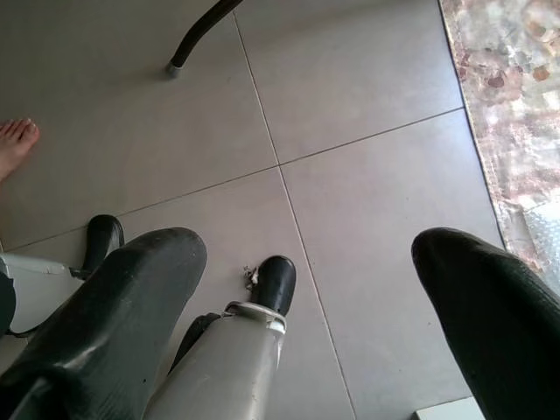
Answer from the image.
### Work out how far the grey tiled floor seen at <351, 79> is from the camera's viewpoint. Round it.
25 inches.

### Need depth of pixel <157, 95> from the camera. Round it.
26 inches.

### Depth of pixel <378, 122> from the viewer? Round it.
25 inches.

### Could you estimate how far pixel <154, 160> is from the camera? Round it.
27 inches.

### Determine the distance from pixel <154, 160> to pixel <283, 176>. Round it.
10 inches.

